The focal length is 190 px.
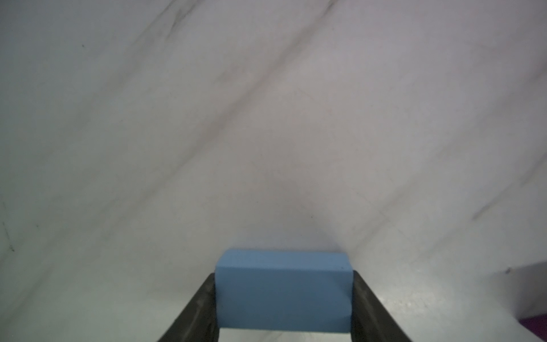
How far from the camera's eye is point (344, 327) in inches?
3.12

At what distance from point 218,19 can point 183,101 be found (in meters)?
0.038

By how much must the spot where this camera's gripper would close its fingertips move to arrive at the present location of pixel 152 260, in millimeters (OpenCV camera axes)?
(-64, -8, 1)

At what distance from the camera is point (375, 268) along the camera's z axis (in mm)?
93

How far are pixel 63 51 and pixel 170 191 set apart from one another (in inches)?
3.10

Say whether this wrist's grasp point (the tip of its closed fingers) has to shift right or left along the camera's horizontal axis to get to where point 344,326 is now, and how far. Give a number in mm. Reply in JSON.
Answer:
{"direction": "right", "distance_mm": 27}

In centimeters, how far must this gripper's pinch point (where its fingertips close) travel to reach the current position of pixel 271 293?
1.7

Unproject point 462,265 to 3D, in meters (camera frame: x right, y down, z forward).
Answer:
(0.088, 0.043, 0.092)

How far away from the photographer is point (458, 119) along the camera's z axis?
0.087 metres

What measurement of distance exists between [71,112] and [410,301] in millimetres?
185

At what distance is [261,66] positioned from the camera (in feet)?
0.290

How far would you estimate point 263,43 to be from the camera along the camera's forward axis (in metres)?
0.088

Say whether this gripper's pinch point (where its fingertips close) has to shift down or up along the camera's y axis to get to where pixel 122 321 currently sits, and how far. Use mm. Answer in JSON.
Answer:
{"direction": "down", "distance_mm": 23}

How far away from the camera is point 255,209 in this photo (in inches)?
3.66

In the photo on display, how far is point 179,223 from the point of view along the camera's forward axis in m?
0.095

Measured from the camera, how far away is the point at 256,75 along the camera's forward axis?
0.291ft

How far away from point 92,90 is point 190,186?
63 millimetres

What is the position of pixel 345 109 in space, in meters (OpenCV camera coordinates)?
(0.031, -0.026, 0.089)

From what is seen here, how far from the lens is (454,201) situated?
9.0cm

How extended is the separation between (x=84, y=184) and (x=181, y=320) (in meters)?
0.080

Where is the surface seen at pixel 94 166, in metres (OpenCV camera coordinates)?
(-0.090, -0.002, 0.094)

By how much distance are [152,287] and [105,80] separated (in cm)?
9.7
